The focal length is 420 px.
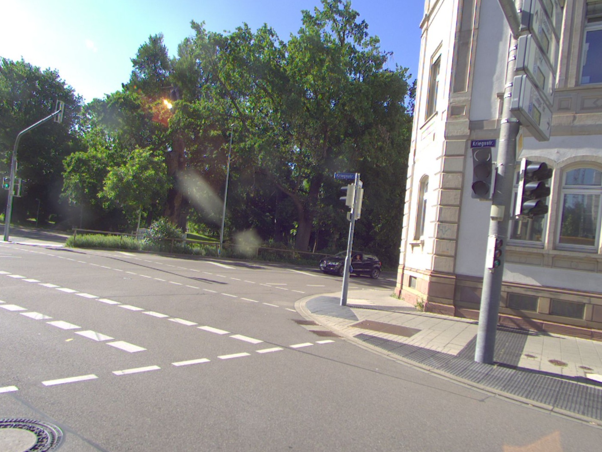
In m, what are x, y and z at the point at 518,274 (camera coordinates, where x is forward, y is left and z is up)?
(10.23, -5.25, -1.12)

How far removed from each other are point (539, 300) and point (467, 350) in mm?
3735

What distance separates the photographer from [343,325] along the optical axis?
28.3 ft

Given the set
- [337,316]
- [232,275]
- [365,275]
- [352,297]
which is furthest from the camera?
[365,275]

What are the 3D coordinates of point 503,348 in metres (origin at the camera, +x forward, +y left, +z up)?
(7.71, -3.72, -2.17)

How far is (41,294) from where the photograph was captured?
8073 mm

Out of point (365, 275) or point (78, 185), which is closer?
point (365, 275)

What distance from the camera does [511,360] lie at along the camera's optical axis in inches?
276

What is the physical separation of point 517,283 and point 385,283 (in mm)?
12814

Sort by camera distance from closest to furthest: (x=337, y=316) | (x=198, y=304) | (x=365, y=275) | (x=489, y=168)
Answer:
(x=489, y=168)
(x=198, y=304)
(x=337, y=316)
(x=365, y=275)

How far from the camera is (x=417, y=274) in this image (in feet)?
41.4

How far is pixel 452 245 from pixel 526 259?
172 cm

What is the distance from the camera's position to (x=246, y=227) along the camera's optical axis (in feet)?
239

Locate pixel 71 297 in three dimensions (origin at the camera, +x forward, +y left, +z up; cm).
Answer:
(808, 445, -134)

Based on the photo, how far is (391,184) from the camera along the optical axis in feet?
110

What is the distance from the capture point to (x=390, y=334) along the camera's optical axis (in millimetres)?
8096

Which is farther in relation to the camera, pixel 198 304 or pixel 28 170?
pixel 28 170

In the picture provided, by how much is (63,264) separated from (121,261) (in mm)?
3517

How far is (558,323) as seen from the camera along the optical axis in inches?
380

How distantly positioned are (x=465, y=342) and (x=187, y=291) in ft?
22.3

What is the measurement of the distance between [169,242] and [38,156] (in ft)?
103

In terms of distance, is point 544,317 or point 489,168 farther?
point 544,317

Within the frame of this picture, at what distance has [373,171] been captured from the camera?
3022 centimetres
